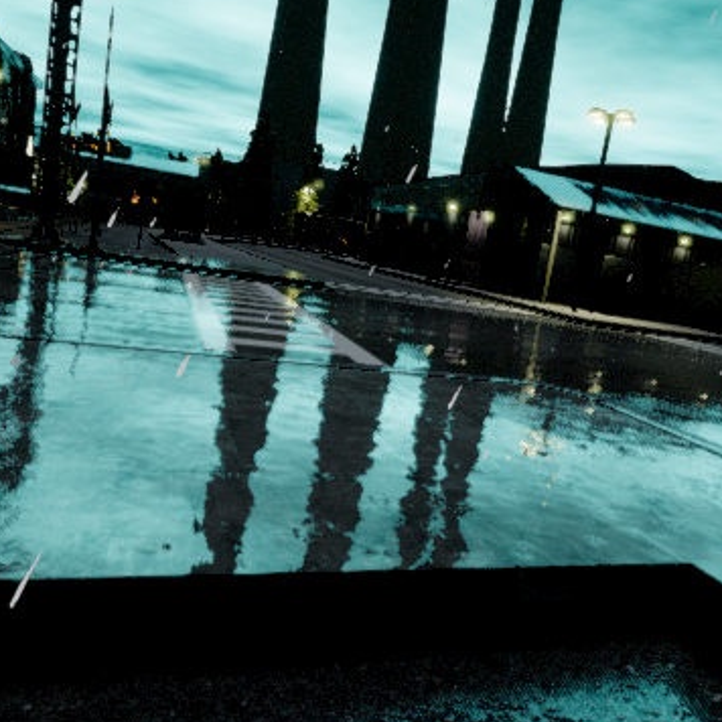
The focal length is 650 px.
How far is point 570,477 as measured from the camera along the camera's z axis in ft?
17.0

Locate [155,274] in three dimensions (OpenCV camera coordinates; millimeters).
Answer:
(-6135, -2617, 19846)

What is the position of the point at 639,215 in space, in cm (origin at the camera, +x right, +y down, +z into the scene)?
(1672, -870, 3762)

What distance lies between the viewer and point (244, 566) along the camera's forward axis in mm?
3109

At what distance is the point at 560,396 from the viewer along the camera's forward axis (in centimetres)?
863

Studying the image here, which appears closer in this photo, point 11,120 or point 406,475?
point 406,475

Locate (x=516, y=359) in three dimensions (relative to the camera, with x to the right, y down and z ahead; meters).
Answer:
(3.29, -0.03, 13.48)

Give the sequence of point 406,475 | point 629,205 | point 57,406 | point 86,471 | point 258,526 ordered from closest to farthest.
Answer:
point 258,526, point 86,471, point 406,475, point 57,406, point 629,205

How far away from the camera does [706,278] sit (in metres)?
34.7

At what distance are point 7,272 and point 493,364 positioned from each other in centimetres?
1086

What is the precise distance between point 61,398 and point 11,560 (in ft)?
8.57

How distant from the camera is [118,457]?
4.24 metres

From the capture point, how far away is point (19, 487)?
142 inches

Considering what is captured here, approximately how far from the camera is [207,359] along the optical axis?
7573 millimetres

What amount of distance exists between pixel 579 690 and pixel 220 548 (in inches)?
76.4

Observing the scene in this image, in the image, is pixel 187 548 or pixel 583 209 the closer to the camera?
pixel 187 548

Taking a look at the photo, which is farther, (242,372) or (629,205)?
(629,205)

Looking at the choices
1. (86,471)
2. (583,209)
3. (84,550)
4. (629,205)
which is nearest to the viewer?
(84,550)

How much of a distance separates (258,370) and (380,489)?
3450mm

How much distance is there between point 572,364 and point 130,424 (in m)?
11.3

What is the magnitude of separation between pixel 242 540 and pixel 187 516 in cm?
38

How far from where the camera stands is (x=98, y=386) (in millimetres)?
5811

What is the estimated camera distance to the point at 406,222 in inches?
2251
